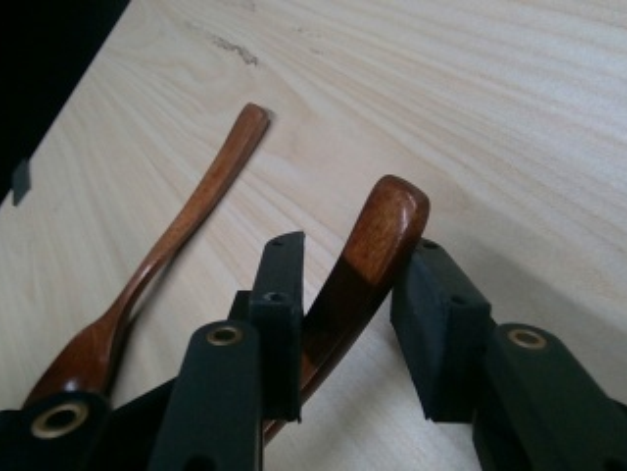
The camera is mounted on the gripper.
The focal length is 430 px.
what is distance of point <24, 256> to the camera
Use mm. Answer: Close to 293 mm.
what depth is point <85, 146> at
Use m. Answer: About 0.29 m from the camera.
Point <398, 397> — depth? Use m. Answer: Close to 0.11 m.
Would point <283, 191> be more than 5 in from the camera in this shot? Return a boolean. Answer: True
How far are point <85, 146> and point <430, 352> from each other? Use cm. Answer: Around 29 cm, point to point.
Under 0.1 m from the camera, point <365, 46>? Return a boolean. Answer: False
